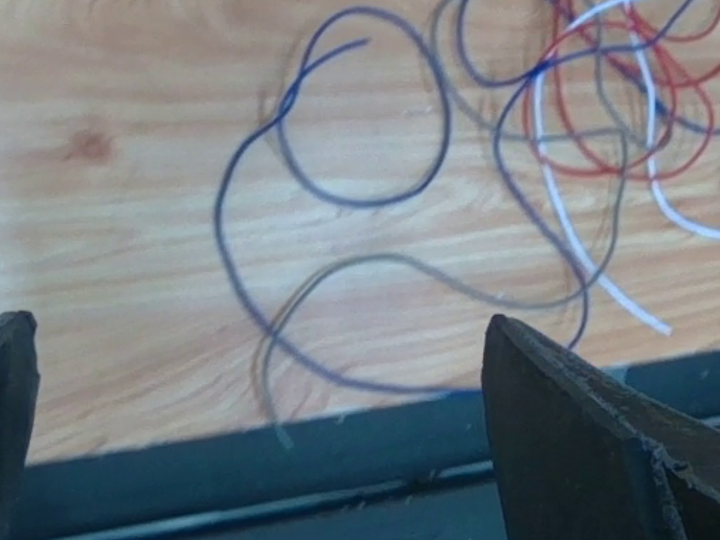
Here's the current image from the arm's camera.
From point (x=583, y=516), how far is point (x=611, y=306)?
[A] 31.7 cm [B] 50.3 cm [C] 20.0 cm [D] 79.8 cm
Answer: [A]
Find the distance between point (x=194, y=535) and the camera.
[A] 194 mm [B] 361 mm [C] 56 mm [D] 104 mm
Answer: [B]
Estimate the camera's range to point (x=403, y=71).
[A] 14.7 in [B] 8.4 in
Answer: [A]
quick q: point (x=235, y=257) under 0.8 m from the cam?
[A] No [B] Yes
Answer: [B]
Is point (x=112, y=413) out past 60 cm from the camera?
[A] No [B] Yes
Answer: [A]
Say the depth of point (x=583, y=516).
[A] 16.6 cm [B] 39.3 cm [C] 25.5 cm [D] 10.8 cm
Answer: [D]
